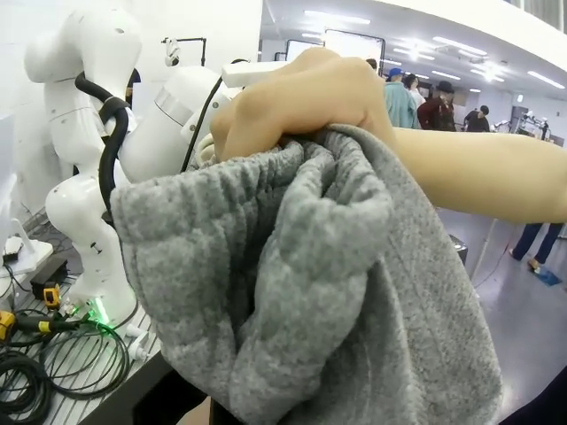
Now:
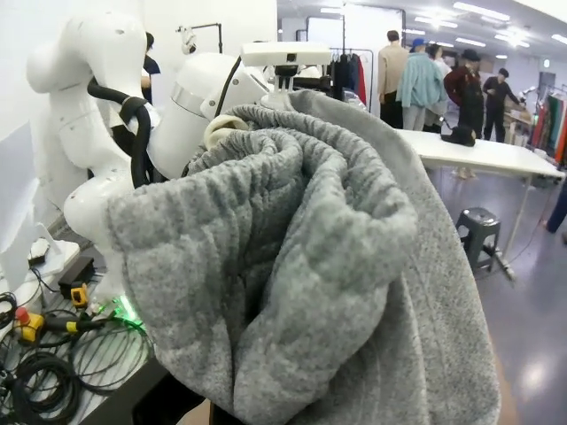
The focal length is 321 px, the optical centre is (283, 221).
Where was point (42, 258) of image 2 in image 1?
[15, 255]
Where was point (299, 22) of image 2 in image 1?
[279, 45]
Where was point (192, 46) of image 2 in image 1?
[175, 58]
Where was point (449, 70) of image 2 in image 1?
[423, 101]
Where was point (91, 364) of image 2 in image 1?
[63, 367]
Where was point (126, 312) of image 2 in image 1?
[100, 316]
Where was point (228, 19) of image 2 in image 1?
[213, 35]
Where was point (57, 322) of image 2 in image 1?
[29, 321]
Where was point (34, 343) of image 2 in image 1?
[4, 342]
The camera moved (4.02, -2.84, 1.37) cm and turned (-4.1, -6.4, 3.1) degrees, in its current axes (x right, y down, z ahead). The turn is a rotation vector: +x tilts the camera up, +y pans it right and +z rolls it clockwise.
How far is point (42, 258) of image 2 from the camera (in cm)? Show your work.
Match in image 1: (15, 255)
Lens distortion: too large to triangulate
Estimated depth ≈ 86.5 cm
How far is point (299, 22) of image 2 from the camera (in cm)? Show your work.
Match in image 1: (279, 45)
Lens distortion: too large to triangulate
Estimated depth ≈ 616.5 cm
